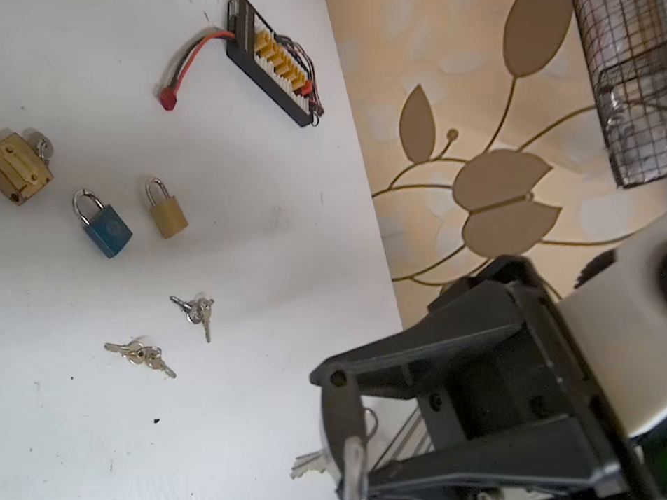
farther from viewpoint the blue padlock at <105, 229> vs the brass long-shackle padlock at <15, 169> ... The blue padlock
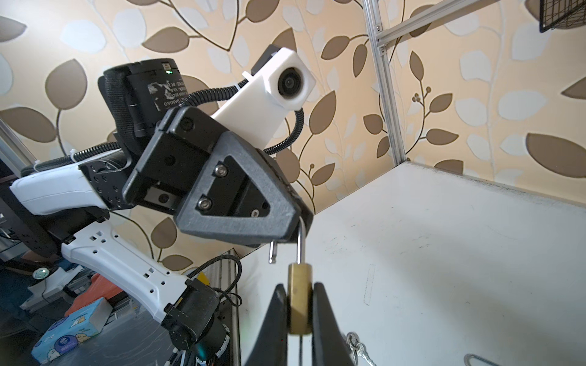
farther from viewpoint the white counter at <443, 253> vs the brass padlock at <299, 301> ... The white counter
